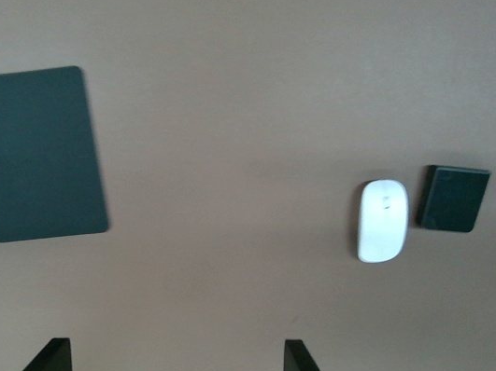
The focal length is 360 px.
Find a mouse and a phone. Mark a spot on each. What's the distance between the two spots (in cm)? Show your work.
Mouse: pixel (383, 233), depth ≈ 46.7 cm
Phone: pixel (454, 197), depth ≈ 46.4 cm
Gap across the image ≈ 10.3 cm
Depth gap = 46.7 − 46.4 = 0.3 cm
Distance = √(gap across the image² + depth gap²) = √(10.3² + 0.3²) = 10.3 cm
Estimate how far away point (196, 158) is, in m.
0.459
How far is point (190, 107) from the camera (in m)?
0.442
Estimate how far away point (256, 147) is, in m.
0.456
